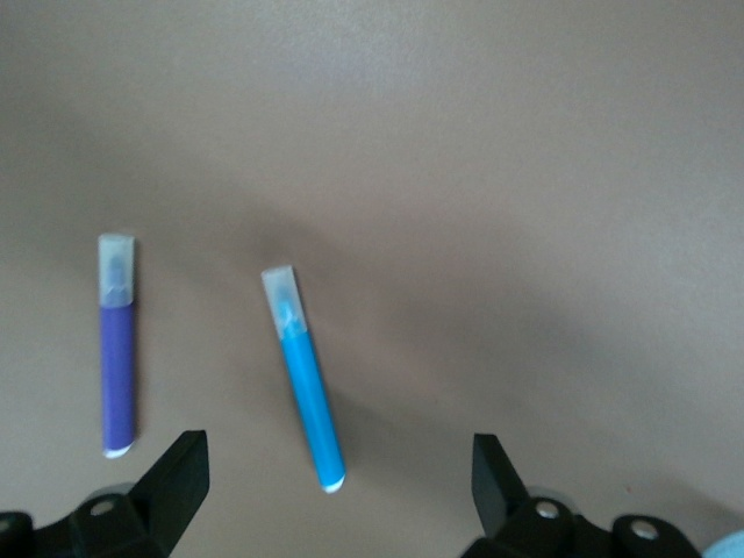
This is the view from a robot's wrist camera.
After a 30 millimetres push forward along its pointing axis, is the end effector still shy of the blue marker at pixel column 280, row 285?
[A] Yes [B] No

A

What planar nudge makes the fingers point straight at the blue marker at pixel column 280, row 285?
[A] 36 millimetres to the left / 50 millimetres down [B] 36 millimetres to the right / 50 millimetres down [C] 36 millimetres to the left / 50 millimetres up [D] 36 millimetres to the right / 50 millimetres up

C

